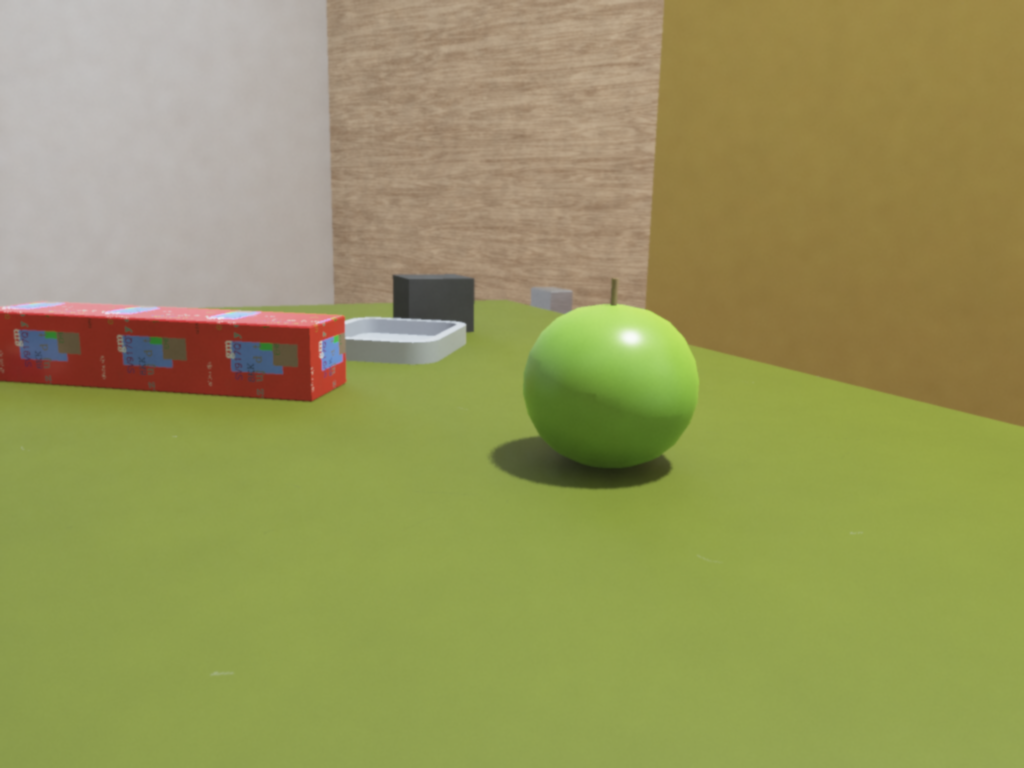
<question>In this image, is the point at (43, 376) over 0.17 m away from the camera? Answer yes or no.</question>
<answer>yes</answer>
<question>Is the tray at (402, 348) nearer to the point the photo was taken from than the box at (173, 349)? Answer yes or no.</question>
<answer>no</answer>
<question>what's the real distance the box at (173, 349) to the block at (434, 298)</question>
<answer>I'd say 0.245 m.</answer>
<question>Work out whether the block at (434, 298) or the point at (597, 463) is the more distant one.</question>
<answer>Looks like the block at (434, 298).</answer>
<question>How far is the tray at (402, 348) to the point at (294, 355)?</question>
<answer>Just about 0.110 m.</answer>
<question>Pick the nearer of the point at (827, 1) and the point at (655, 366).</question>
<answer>That would be the point at (655, 366).</answer>
